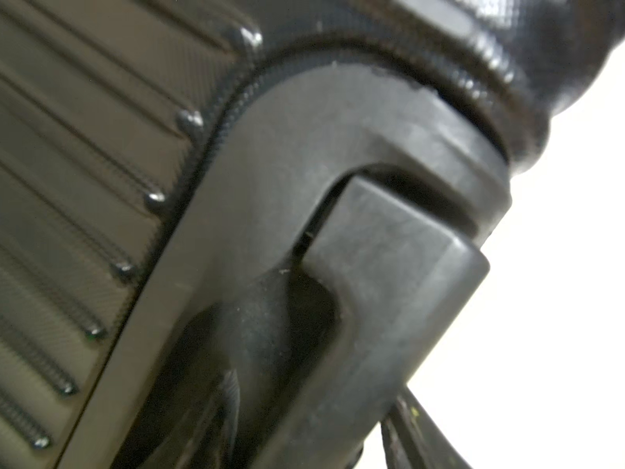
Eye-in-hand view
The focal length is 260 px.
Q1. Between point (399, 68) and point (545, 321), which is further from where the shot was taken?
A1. Point (545, 321)

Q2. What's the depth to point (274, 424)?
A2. 7.2 centimeters

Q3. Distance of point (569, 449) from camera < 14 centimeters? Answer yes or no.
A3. No

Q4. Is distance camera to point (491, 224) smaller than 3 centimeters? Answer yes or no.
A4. No

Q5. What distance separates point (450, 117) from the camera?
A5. 5.7 centimeters

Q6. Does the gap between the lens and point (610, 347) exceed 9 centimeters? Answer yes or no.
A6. Yes

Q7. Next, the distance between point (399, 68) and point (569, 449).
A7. 34.0 centimeters

